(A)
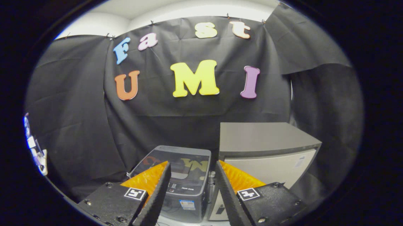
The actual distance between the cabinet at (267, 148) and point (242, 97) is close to 25.2 inches.
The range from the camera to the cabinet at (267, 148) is 10.9 inches.
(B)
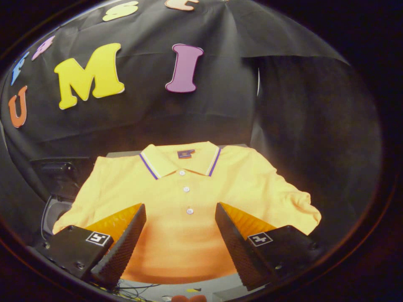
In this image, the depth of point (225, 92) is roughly 22.1 inches.
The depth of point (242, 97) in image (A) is 33.4 inches.
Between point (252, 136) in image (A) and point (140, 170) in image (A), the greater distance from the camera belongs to point (140, 170) in image (A).
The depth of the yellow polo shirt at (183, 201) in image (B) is 6.8 inches.
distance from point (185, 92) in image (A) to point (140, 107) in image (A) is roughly 17.5 inches
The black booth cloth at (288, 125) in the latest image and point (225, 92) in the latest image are 12.8 inches apart.
